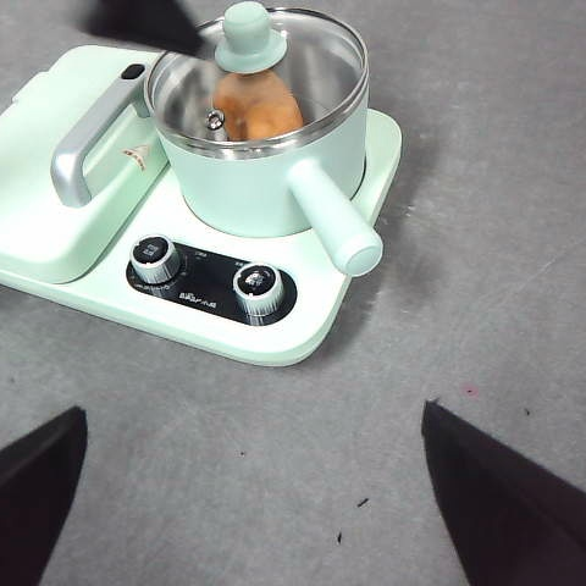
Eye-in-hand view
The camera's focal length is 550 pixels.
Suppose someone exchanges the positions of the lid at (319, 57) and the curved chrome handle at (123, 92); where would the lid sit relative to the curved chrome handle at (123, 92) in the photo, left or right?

left

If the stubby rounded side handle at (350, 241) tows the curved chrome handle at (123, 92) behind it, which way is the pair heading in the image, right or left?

right

